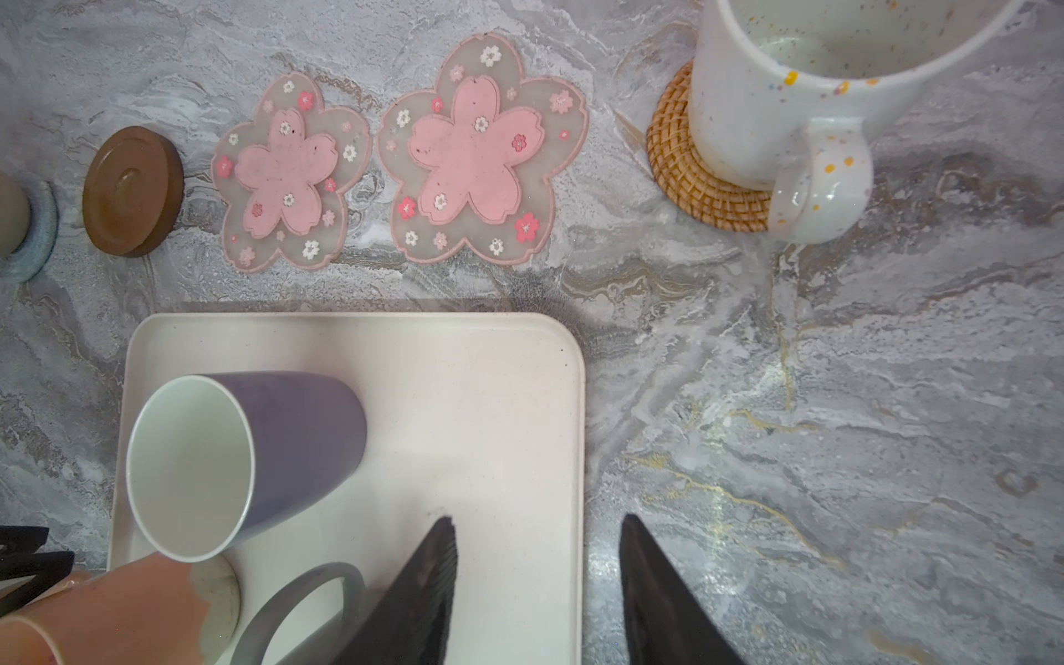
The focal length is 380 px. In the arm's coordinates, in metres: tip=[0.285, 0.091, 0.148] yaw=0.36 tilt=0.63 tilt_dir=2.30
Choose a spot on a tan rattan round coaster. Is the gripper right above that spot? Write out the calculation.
Tan rattan round coaster: pixel (729, 206)
Going straight down, the gripper lands at: (586, 443)
Gap right in the image ~ 0.082 m
Gap up in the image ~ 0.124 m
Image right, in the arm's axes = (cos(yaw), sin(yaw)) = (cos(0.36), sin(0.36)) = (0.936, 0.352)
Image up, in the arm's axes = (-sin(yaw), cos(yaw)) = (-0.352, 0.936)
Move = gap right * image right + gap up * image up = 0.082 * (0.936, 0.352) + 0.124 * (-0.352, 0.936) = (0.033, 0.145) m
New position = tip + move = (0.285, 0.091) + (0.033, 0.145) = (0.318, 0.236) m
Distance to move = sqrt(0.033**2 + 0.145**2) = 0.149 m
Lined up (within 0.02 m)? 0.149 >= 0.02, so no
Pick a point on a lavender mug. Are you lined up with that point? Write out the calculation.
Lavender mug: pixel (208, 437)
Going straight down, the gripper lands at: (586, 443)
Gap right in the image ~ -0.212 m
Gap up in the image ~ 0.003 m
Image right, in the arm's axes = (cos(yaw), sin(yaw)) = (cos(0.36), sin(0.36)) = (0.936, 0.352)
Image up, in the arm's axes = (-sin(yaw), cos(yaw)) = (-0.352, 0.936)
Move = gap right * image right + gap up * image up = -0.212 * (0.936, 0.352) + 0.003 * (-0.352, 0.936) = (-0.199, -0.072) m
New position = tip + move = (0.285, 0.091) + (-0.199, -0.072) = (0.086, 0.019) m
Distance to move = sqrt((-0.199)**2 + (-0.072)**2) = 0.212 m
Lined up (within 0.02 m)? 0.212 >= 0.02, so no
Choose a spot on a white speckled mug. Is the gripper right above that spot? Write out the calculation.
White speckled mug: pixel (840, 65)
Going straight down, the gripper lands at: (586, 443)
Gap right in the image ~ 0.136 m
Gap up in the image ~ 0.186 m
Image right, in the arm's axes = (cos(yaw), sin(yaw)) = (cos(0.36), sin(0.36)) = (0.936, 0.352)
Image up, in the arm's axes = (-sin(yaw), cos(yaw)) = (-0.352, 0.936)
Move = gap right * image right + gap up * image up = 0.136 * (0.936, 0.352) + 0.186 * (-0.352, 0.936) = (0.062, 0.222) m
New position = tip + move = (0.285, 0.091) + (0.062, 0.222) = (0.347, 0.313) m
Distance to move = sqrt(0.062**2 + 0.222**2) = 0.230 m
Lined up (within 0.02 m)? 0.230 >= 0.02, so no
